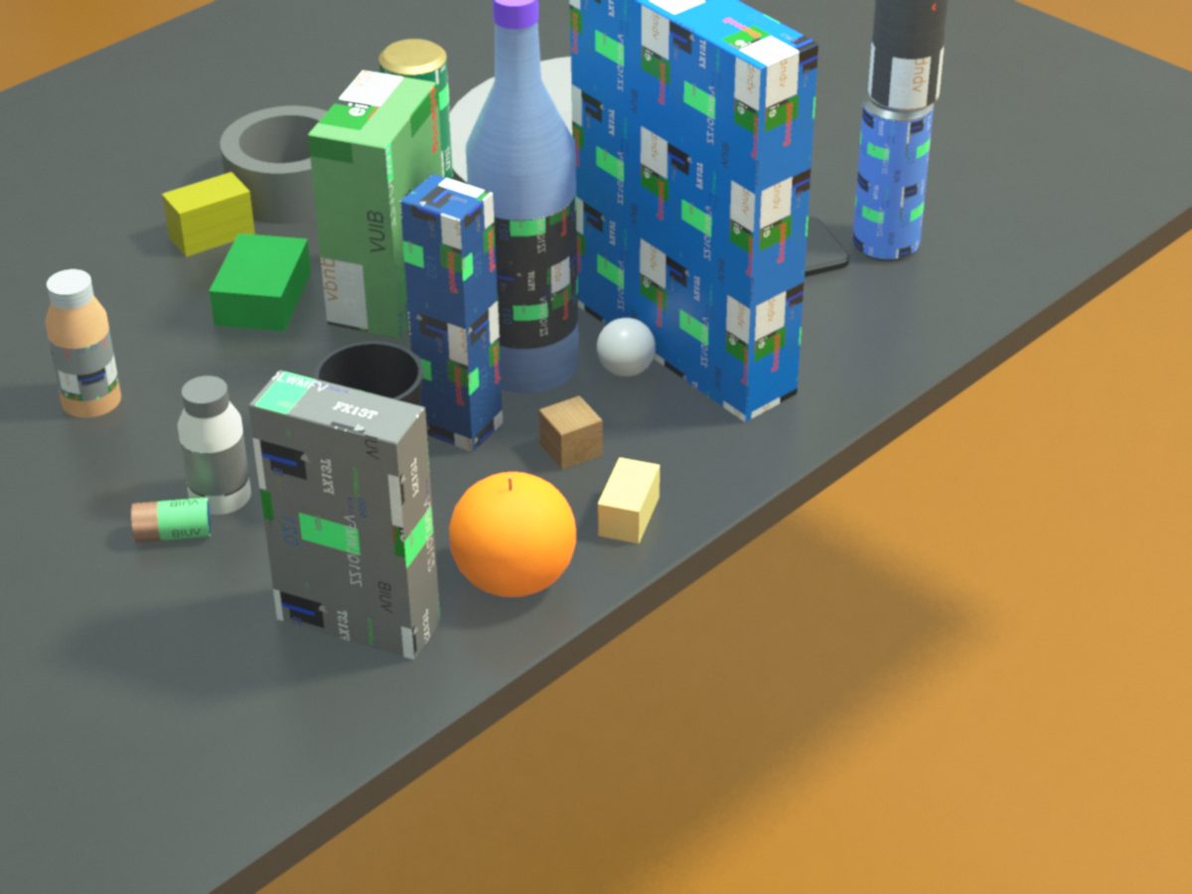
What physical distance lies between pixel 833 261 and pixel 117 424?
563 millimetres

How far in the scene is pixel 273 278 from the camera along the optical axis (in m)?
1.680

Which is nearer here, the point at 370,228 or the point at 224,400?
the point at 224,400

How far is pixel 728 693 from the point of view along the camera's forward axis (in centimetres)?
232.3

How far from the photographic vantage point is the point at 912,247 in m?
1.744

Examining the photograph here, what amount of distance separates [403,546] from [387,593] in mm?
45

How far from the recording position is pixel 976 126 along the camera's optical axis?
1908mm

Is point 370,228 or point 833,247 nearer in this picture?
point 370,228

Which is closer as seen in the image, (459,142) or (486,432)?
(486,432)

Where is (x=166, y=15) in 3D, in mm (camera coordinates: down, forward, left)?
(-681, 3500, 678)

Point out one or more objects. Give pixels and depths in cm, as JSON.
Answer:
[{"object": "battery", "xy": [171, 520], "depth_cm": 147.9}, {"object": "box", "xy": [347, 512], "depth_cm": 134.5}]

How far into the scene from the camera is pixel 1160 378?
2.741 meters

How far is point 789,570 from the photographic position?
8.109 feet

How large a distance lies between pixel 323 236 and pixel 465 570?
1.111 feet

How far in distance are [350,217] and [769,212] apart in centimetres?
32.2

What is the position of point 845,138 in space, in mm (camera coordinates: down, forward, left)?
(-263, 1894, -213)

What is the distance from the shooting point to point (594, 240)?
5.402 feet

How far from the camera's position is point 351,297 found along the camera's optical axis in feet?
5.455
